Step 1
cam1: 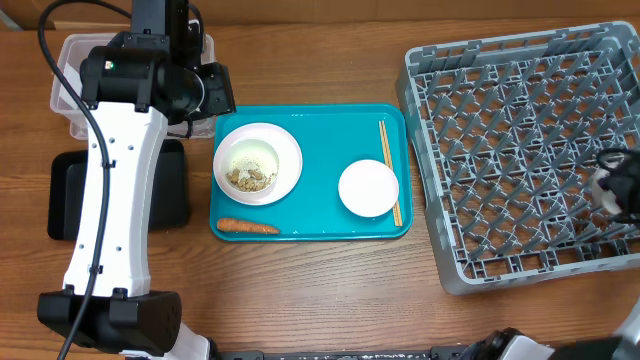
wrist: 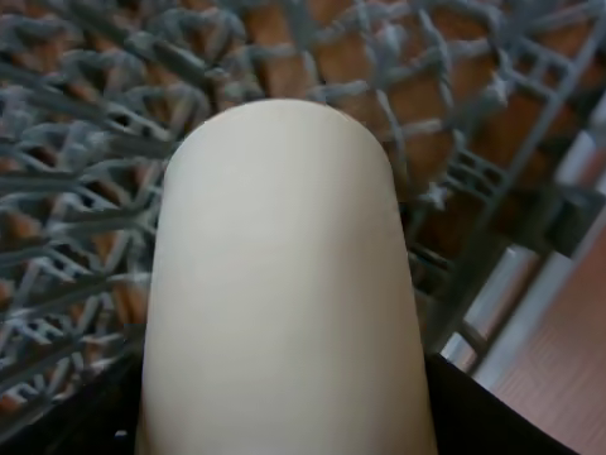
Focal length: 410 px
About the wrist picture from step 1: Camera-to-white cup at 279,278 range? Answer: 7.7 centimeters
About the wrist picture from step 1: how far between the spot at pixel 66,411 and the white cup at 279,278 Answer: 4.1 centimeters
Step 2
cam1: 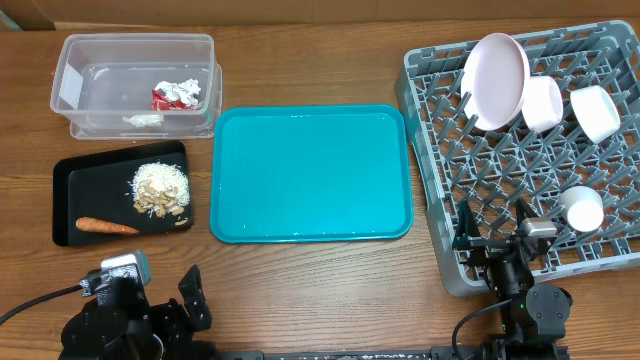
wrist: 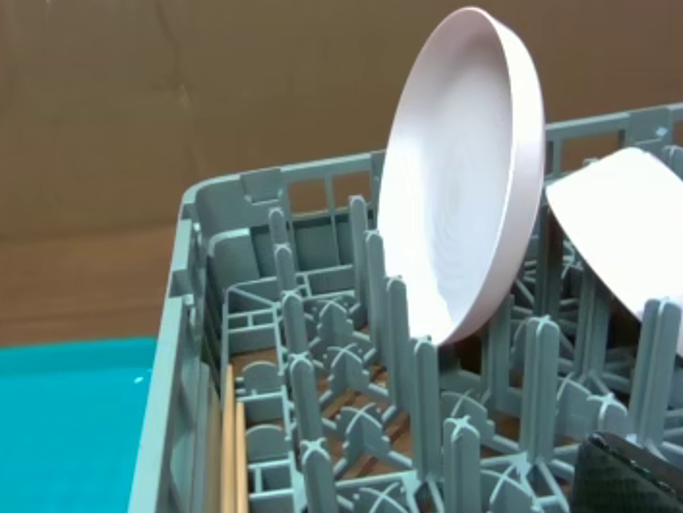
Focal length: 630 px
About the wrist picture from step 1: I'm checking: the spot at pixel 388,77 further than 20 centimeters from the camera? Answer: yes
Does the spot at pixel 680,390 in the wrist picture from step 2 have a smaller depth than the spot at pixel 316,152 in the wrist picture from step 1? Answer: no
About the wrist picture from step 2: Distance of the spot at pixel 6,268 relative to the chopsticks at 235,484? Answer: 41.3 centimeters
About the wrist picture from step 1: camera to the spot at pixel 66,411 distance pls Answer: 6.3 centimeters
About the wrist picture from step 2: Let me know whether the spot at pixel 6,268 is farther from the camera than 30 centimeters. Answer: yes
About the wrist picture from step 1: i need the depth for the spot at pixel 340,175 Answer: 9.2 centimeters
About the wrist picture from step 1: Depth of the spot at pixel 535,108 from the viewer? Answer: 25.3 centimeters
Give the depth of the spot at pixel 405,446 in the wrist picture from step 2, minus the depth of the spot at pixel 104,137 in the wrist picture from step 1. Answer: 6.6 centimeters
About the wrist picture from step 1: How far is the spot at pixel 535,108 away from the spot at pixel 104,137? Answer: 27.9 centimeters
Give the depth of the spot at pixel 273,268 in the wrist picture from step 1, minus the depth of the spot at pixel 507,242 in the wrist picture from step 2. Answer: -19.9 centimeters
